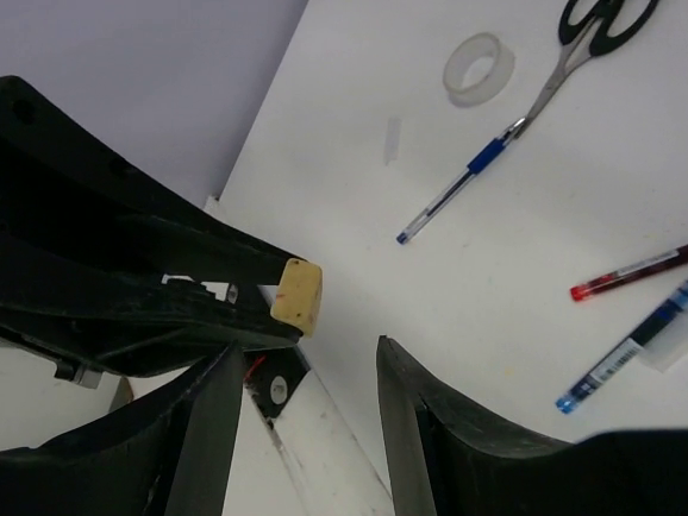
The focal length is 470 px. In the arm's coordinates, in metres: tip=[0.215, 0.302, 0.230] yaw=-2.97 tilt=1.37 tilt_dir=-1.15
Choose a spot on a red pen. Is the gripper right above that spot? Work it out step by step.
Red pen: at (626, 274)
Where the gripper would land: (586, 401)
Error right in the image ≈ 0.039 m
Error up in the image ≈ 0.064 m
Image right, in the arm's axes = (cos(yaw), sin(yaw)) = (cos(-2.97), sin(-2.97)) = (-0.985, -0.171)
Image up, in the arm's axes = (-sin(yaw), cos(yaw)) = (0.171, -0.985)
Move = error right × image right + error up × image up = 0.039 × (-0.985, -0.171) + 0.064 × (0.171, -0.985) = (-0.027, -0.070) m
Goal = tip + move = (0.215, 0.302) + (-0.027, -0.070) = (0.188, 0.232) m
Length of the move = √((-0.027)² + (-0.070)²) = 0.075 m
Lined up (within 0.02 m)? 0.075 ≥ 0.02, so no
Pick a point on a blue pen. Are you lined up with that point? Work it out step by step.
Blue pen: at (499, 143)
Where the gripper would land: (586, 401)
Error right in the image ≈ -0.016 m
Error up in the image ≈ 0.184 m
Image right, in the arm's axes = (cos(yaw), sin(yaw)) = (cos(-2.97), sin(-2.97)) = (-0.985, -0.171)
Image up, in the arm's axes = (-sin(yaw), cos(yaw)) = (0.171, -0.985)
Move = error right × image right + error up × image up = -0.016 × (-0.985, -0.171) + 0.184 × (0.171, -0.985) = (0.047, -0.179) m
Goal = tip + move = (0.215, 0.302) + (0.047, -0.179) = (0.262, 0.123) m
Length of the move = √(0.047² + (-0.179)²) = 0.185 m
Lined up (within 0.02 m)? 0.185 ≥ 0.02, so no
